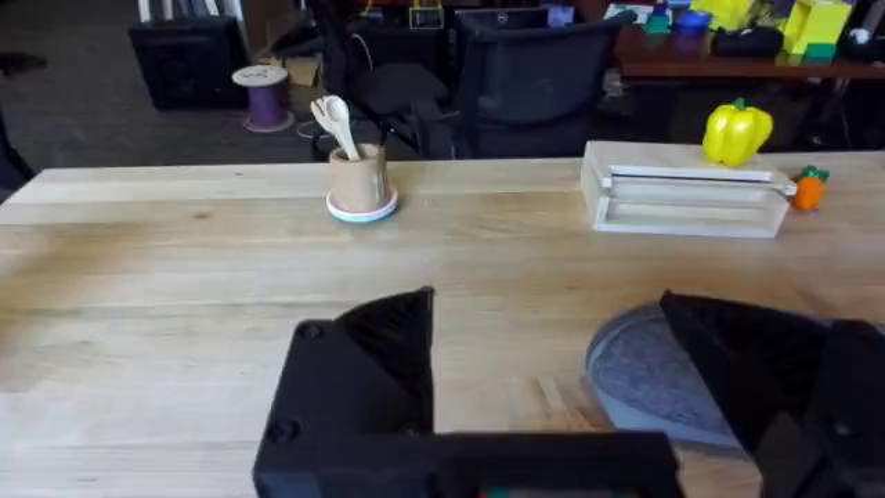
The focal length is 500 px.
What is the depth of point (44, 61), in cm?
333.1
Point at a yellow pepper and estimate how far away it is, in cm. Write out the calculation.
Position in the image: (739, 123)
Edge pixels: (708, 118), (758, 147)
Span in the image = sqrt((758 - 708)^2 + (147 - 118)^2) = 58 px
True span: about 5.7 cm
Depth = focal length * true span / span in the image = 500 * 5.7 / 58 = 49.1 cm
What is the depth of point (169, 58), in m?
2.80
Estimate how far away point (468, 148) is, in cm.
133.6
